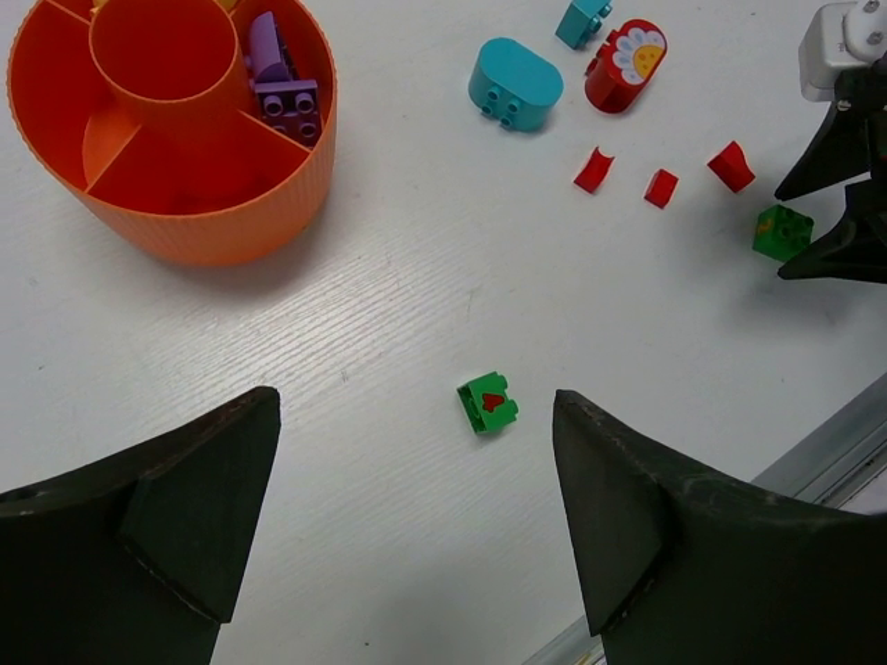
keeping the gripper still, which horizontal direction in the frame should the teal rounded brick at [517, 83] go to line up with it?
Left.
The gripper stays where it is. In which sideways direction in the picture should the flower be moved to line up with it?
Left.
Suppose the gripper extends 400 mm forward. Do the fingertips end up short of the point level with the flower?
No.
